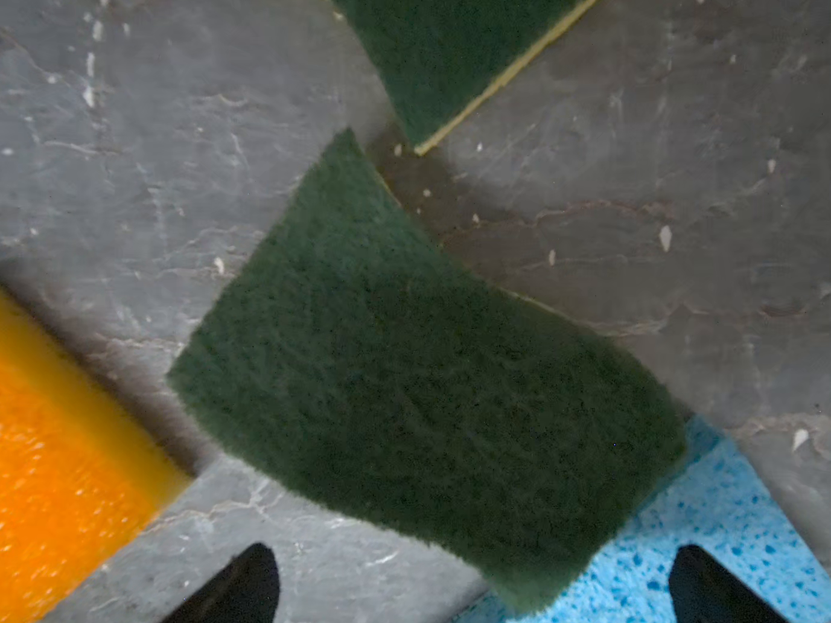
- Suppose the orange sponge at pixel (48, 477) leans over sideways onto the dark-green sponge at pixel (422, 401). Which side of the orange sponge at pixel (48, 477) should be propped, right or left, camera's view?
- right
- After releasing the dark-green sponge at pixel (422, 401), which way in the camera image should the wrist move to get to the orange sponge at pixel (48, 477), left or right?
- left
